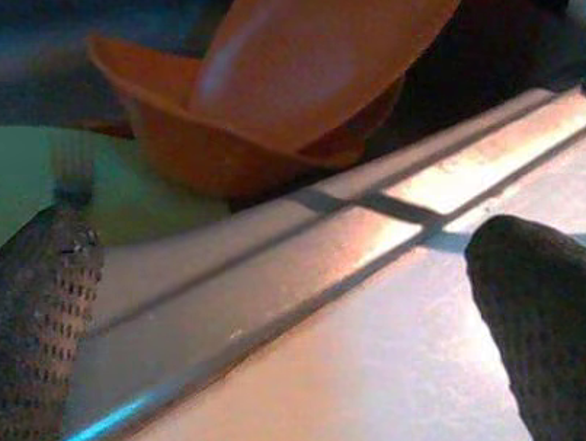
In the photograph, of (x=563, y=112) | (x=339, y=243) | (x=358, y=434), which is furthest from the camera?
(x=563, y=112)

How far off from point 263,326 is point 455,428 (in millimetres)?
50

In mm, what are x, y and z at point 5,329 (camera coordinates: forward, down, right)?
(63, 12, -32)

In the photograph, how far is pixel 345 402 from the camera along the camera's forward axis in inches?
5.46

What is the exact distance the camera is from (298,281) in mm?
154

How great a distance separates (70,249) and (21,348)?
20 millimetres

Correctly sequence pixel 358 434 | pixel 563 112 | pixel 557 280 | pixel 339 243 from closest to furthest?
pixel 557 280 → pixel 358 434 → pixel 339 243 → pixel 563 112

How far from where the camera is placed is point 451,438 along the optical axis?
14.2 cm

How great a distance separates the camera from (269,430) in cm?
12.9

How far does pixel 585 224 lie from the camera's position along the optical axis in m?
0.216

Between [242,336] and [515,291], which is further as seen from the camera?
[242,336]

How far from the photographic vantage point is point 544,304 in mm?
84

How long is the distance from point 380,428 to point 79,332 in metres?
0.078

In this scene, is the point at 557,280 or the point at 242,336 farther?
the point at 242,336

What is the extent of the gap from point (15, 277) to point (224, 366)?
0.070m

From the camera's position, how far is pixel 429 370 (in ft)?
0.499

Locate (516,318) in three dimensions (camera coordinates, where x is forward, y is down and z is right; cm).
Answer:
(9.2, 1.4, 3.3)

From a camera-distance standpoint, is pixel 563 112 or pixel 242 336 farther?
pixel 563 112

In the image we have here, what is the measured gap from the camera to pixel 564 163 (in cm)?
24.0

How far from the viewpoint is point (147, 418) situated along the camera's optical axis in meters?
0.121

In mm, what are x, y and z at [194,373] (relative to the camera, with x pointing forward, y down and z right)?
(128, 33, -22)

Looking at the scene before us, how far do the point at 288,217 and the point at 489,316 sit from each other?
0.259 ft

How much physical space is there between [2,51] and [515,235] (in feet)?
1.427
